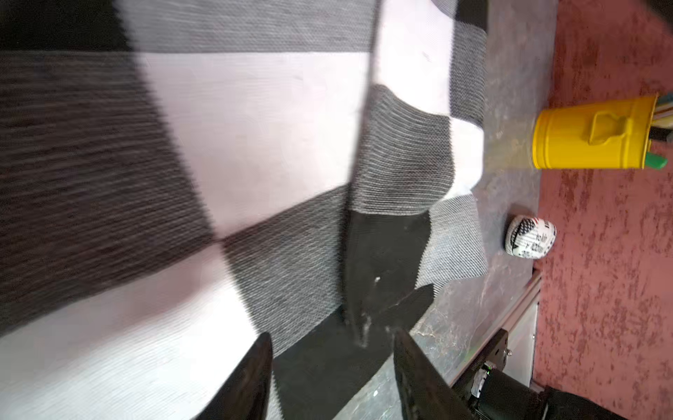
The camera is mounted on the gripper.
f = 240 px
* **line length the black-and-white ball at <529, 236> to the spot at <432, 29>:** 300mm.
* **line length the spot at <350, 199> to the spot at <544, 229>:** 356mm.
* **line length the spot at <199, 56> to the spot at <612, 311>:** 717mm.
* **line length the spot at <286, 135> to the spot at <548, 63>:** 490mm.
